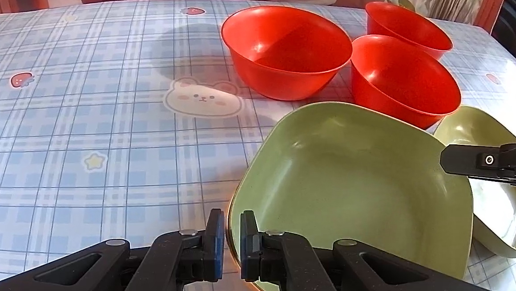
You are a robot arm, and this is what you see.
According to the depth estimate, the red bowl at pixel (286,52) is 33 cm from the camera.
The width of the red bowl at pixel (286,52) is 11 cm.
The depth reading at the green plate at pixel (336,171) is 21 cm.
